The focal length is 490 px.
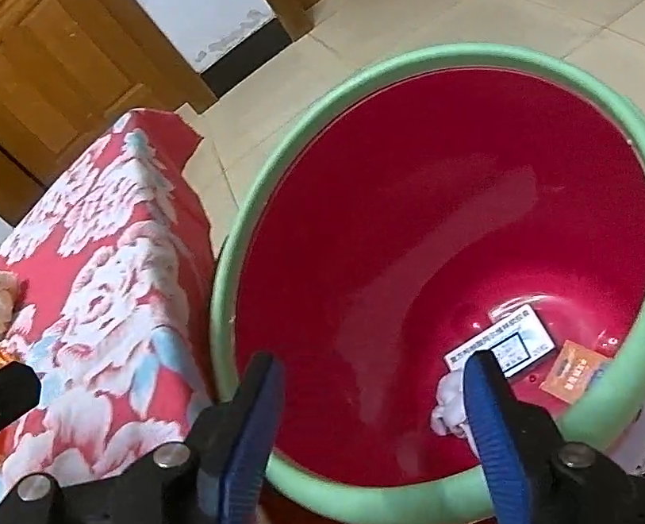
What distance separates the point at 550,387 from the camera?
32.5cm

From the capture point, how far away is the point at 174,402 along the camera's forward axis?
0.612 feet

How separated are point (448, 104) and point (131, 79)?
1.826 meters

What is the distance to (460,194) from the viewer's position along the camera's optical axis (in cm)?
33.1

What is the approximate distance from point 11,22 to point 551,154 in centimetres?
198.3

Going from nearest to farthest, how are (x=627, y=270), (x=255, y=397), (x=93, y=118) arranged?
(x=255, y=397)
(x=627, y=270)
(x=93, y=118)

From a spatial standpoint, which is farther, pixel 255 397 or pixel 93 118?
pixel 93 118

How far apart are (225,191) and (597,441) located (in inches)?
51.28

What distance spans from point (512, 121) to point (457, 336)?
22.1 cm

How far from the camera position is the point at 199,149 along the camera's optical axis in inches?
62.28

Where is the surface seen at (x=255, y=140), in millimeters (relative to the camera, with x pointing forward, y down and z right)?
(1420, -361, -205)

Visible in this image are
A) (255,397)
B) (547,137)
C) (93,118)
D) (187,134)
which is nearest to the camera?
(255,397)

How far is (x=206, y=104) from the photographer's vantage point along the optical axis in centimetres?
173.9

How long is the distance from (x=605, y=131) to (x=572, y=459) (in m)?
0.181

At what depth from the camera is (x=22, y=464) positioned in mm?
229

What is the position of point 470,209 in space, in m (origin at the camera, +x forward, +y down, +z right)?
(0.342, -0.038, 0.108)

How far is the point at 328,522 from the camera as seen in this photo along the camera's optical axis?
0.208 metres

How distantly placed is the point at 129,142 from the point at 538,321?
0.381 m

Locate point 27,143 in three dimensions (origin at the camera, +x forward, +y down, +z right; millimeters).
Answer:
(1784, -488, -1287)

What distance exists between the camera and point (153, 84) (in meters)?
1.810

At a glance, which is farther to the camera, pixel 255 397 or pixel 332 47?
pixel 332 47

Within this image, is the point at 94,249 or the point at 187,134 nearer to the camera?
the point at 94,249

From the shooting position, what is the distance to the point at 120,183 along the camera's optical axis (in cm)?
35.2
